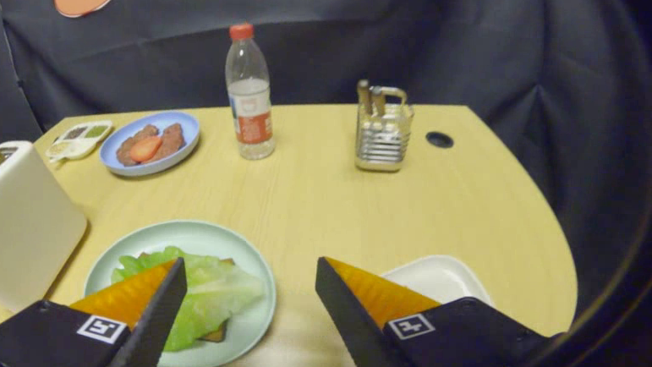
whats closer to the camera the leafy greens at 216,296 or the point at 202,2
the leafy greens at 216,296
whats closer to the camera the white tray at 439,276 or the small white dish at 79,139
the white tray
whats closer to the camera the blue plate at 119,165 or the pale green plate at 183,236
the pale green plate
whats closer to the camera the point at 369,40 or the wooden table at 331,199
the wooden table at 331,199
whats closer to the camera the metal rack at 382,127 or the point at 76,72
the metal rack at 382,127
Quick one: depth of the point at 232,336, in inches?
8.3 inches
